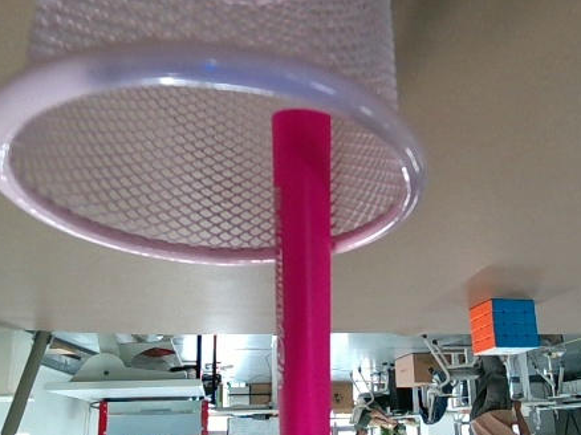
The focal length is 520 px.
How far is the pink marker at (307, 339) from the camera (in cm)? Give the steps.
True size ≈ 1.3 cm
Endpoints: (277, 339), (330, 339)
Size in pixels = 330 − 277 = 53 px
Distance = focal length × true size ÷ size in pixels = 520 × 1.3 ÷ 53 = 12.8 cm
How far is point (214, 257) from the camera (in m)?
0.148
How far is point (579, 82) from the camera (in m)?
0.222
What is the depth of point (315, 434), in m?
0.127
